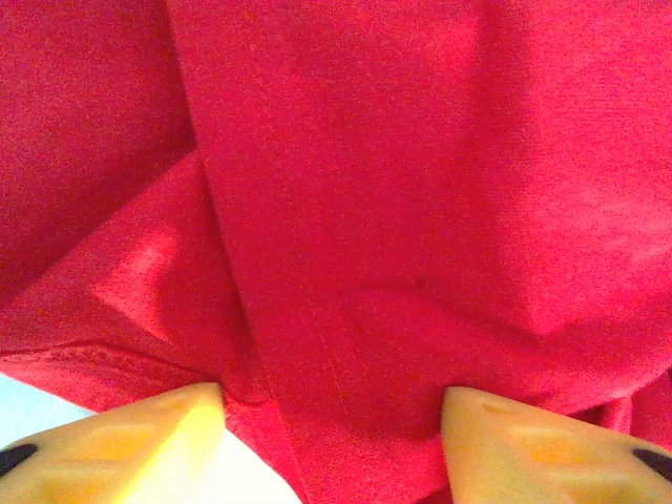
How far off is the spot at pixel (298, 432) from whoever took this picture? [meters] 0.091m.
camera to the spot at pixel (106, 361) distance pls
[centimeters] 7.7cm.
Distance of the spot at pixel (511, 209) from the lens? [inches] 3.1in.
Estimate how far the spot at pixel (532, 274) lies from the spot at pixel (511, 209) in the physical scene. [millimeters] 15mm.
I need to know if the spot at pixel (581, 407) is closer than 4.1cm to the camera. Nope.
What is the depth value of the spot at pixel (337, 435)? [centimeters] 9.1cm.
